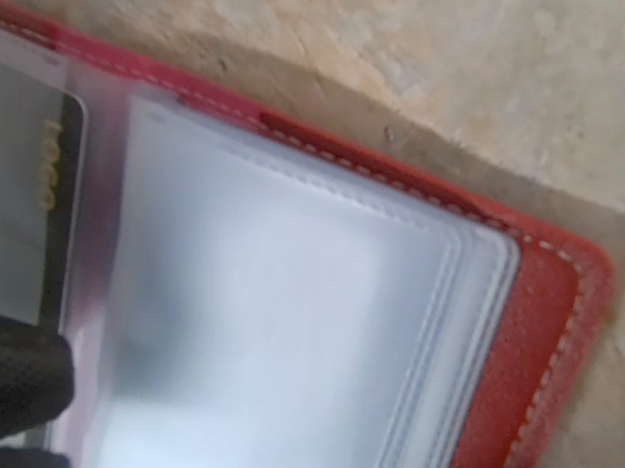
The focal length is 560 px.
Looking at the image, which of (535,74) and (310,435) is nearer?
(535,74)

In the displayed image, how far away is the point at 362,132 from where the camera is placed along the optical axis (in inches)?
3.52

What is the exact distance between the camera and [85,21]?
0.367ft

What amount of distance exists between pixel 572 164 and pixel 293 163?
1.67 inches

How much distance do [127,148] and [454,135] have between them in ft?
0.186

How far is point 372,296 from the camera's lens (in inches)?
3.46

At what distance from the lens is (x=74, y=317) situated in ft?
0.387

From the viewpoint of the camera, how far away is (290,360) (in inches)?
3.78

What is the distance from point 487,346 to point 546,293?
1.2cm

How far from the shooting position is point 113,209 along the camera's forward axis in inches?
4.31

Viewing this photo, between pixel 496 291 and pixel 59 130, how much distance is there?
0.278 feet

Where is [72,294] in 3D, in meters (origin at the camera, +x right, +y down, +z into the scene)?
(-0.045, 0.011, 0.117)

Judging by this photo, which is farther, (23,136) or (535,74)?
(23,136)

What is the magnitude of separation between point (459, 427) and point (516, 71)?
0.052 meters

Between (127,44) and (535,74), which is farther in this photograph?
(127,44)

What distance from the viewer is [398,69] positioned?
0.085 m

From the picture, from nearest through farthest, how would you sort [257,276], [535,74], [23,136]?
[535,74], [257,276], [23,136]

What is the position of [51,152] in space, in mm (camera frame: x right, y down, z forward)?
(-47, -14, 115)

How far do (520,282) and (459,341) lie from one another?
0.013 metres

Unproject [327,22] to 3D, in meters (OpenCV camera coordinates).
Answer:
(0.003, -0.031, 0.089)

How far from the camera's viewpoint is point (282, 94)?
9.5cm

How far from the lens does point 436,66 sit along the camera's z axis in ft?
0.269

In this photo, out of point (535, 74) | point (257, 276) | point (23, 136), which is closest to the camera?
point (535, 74)
